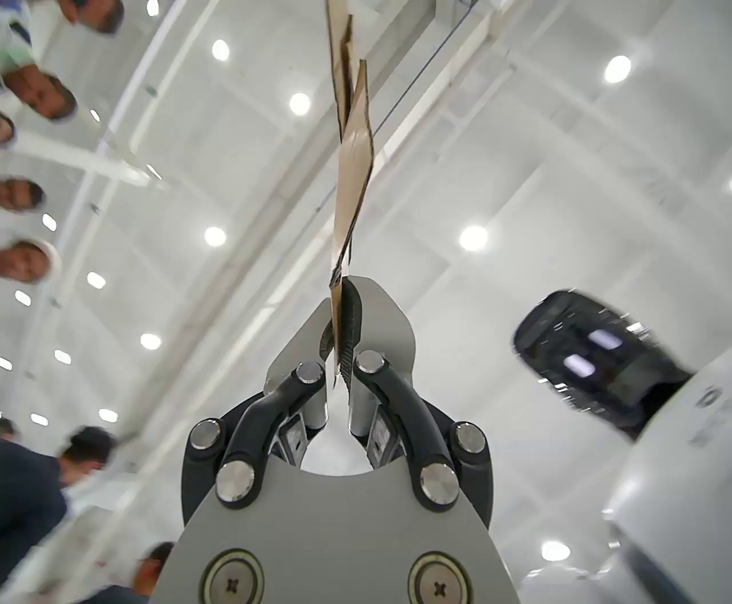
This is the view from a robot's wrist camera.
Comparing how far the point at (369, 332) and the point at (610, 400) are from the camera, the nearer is the point at (369, 332).
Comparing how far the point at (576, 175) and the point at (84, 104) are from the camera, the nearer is the point at (576, 175).
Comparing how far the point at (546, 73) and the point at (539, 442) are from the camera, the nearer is the point at (546, 73).
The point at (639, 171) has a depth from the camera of 2.6 m.
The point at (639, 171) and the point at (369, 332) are 4.2 m apart.
